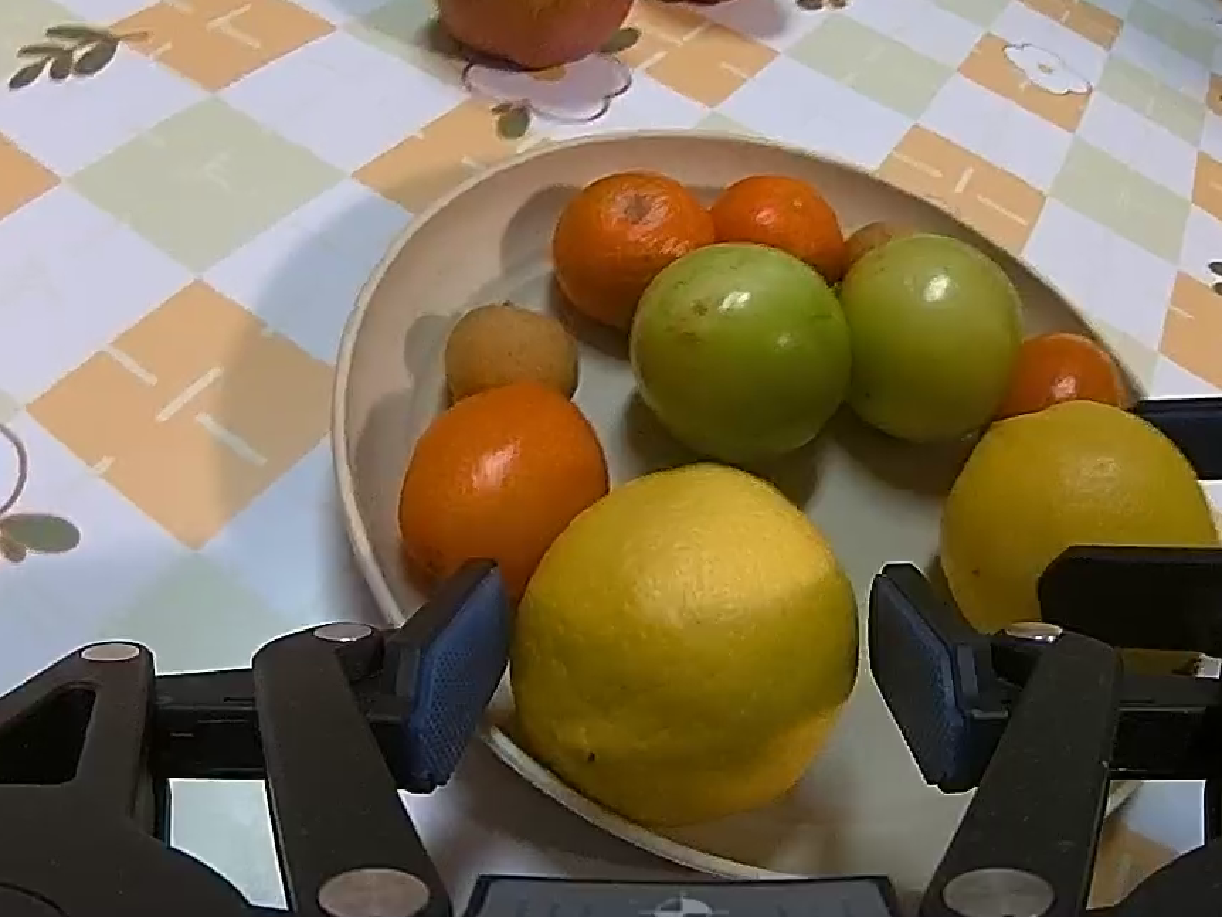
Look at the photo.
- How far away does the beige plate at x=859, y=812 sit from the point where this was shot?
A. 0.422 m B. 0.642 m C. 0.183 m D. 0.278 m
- C
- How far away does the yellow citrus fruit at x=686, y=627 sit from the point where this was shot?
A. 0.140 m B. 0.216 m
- A
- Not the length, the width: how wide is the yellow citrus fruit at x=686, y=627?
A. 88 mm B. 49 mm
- B
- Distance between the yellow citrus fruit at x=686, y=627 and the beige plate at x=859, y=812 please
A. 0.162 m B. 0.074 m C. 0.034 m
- B
